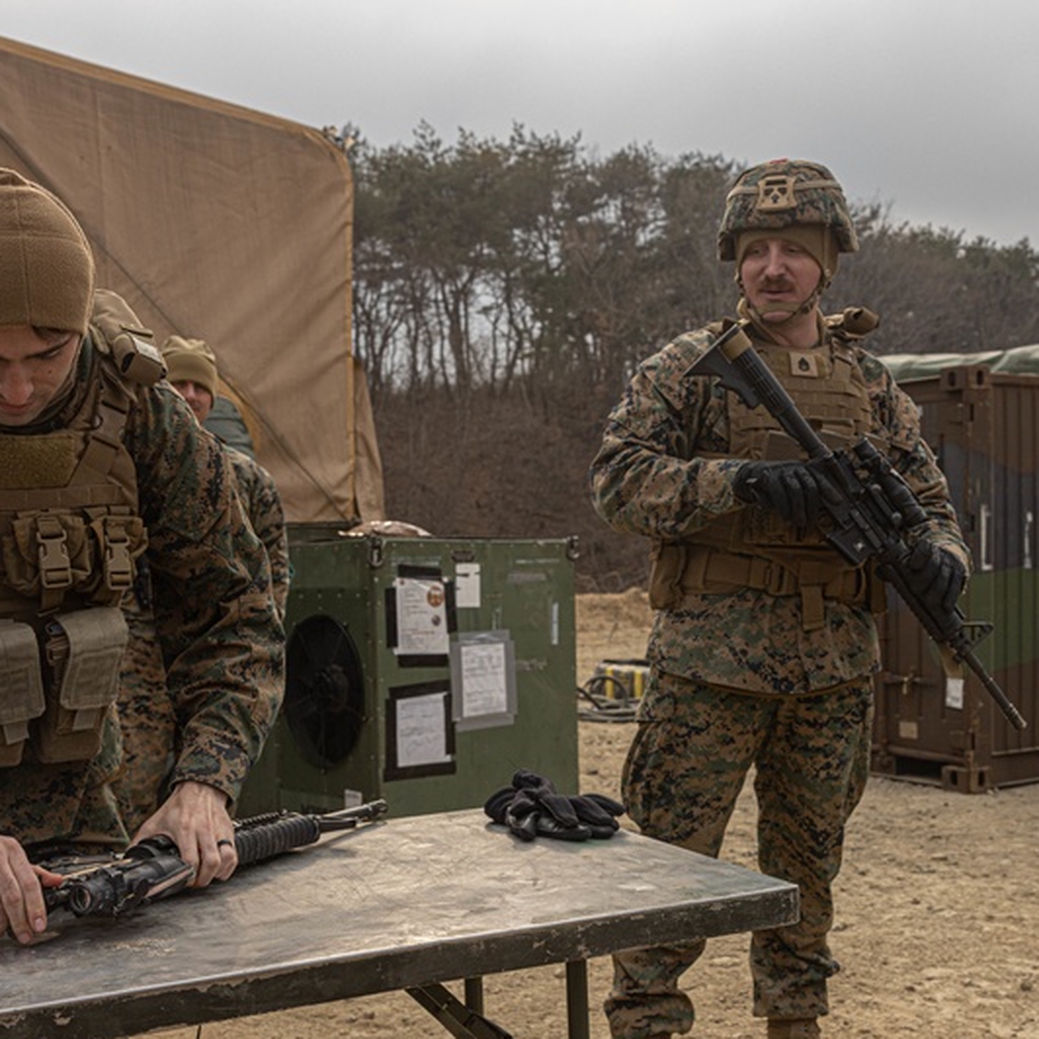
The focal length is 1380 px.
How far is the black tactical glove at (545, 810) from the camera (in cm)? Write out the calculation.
Opposite edges: (490, 796), (614, 834)
Real size ≈ 21.7 cm
Apparent size = √((614 − 490)² + (834 − 796)²) = 130 px
Depth = focal length × real size ÷ apparent size = 1380 × 21.7 ÷ 130 = 230.4 cm
